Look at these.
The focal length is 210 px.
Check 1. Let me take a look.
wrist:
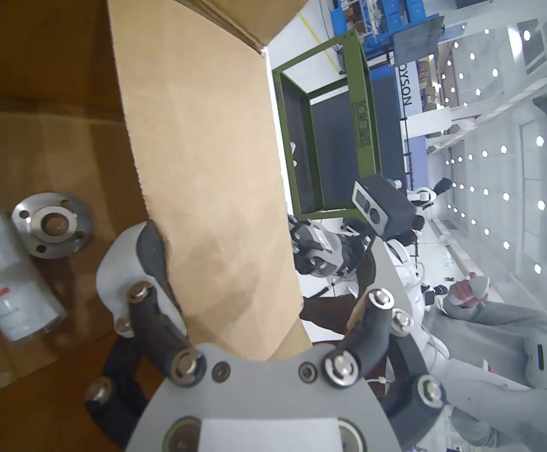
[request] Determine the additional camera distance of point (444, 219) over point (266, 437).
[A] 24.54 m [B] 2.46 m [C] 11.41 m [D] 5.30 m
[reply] D
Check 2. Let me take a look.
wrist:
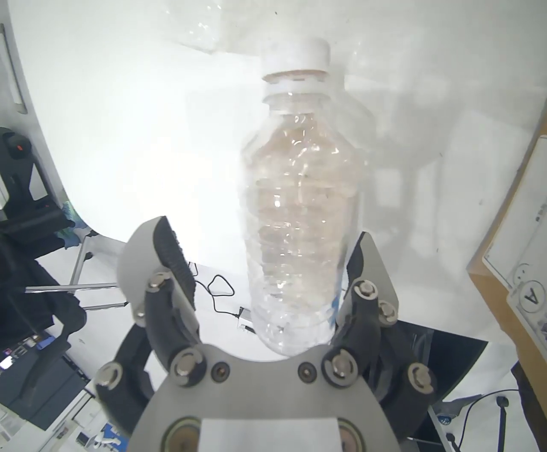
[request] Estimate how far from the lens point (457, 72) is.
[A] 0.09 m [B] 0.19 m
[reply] A
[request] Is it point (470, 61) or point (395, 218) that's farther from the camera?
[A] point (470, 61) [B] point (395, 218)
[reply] B
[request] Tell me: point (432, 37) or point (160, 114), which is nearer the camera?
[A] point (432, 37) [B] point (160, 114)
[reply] A
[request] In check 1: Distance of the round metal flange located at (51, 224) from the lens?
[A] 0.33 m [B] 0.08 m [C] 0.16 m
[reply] C
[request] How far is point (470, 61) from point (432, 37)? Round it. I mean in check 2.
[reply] 0.02 m
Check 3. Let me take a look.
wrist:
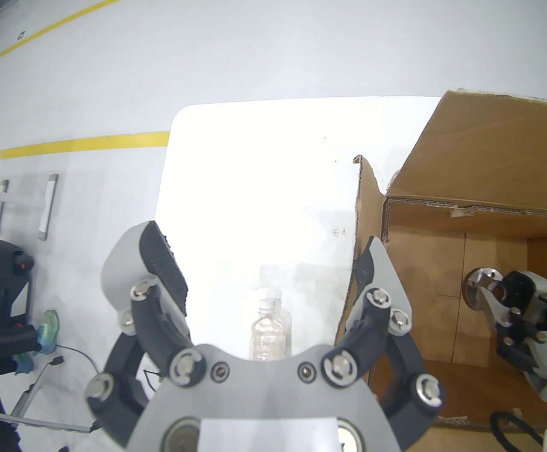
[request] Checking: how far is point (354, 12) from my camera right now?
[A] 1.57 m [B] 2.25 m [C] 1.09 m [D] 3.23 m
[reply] C
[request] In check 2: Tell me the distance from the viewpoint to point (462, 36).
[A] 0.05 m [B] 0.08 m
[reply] B
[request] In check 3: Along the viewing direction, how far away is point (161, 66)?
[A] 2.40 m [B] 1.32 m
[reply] B
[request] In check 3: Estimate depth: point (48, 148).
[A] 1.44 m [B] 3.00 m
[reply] A
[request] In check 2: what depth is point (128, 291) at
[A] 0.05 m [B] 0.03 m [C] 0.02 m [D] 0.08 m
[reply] D
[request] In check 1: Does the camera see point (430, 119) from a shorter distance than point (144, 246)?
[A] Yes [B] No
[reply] B
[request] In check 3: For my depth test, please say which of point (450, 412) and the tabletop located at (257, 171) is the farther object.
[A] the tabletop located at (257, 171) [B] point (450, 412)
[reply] A
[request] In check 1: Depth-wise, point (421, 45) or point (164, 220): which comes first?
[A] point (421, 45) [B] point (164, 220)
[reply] B
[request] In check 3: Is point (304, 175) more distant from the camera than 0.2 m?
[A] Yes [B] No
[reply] A
